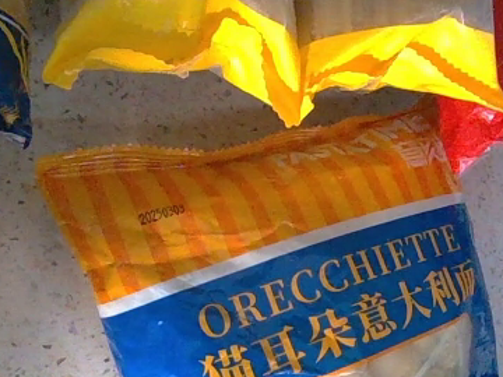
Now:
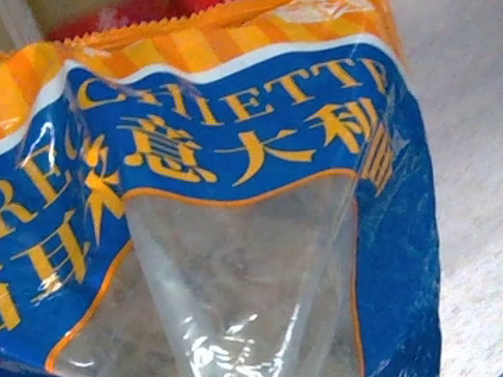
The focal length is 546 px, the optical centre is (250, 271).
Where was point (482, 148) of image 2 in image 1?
out of view
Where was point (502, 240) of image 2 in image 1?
out of view
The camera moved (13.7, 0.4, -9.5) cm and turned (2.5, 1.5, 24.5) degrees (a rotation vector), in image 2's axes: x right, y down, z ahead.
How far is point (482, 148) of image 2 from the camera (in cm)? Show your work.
In image 1: out of view, so can't triangulate
Depth ≈ 48.8 cm
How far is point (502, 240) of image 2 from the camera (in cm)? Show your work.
In image 1: out of view, so can't triangulate
Depth ≈ 45.9 cm
